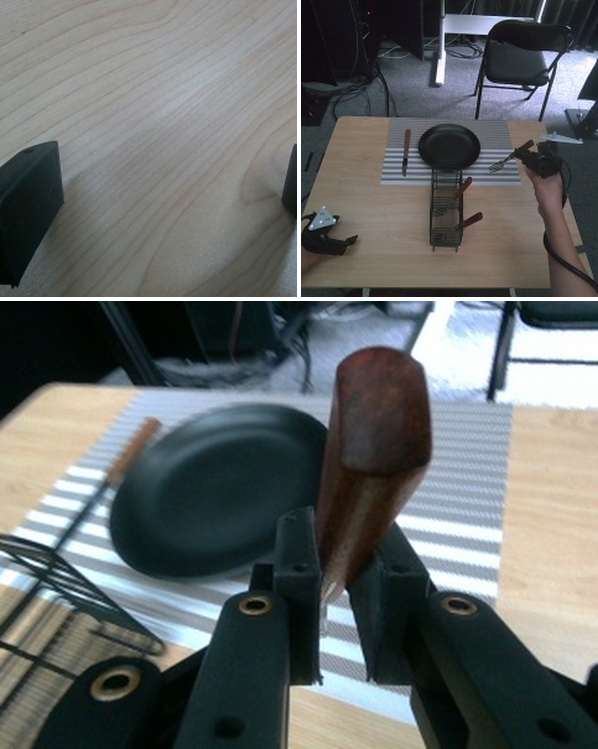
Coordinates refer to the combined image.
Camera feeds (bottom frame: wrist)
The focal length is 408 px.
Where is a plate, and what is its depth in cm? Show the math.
Pixel: (216, 492)
Opposite edges: (138, 568), (298, 409)
Apparent size = √((298 − 138)² + (568 − 409)²) = 226 px
Actual size ≈ 20.6 cm
Depth = focal length × actual size / apparent size = 408 × 20.6 / 226 = 37.2 cm
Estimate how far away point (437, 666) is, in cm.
6.5
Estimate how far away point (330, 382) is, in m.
1.441
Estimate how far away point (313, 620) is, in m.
0.078
